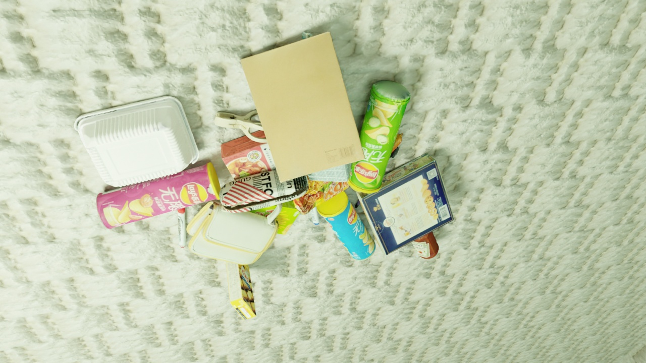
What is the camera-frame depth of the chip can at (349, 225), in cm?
105.5
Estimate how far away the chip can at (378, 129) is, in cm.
87.3
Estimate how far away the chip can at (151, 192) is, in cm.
85.3
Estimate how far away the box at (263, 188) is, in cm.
84.3
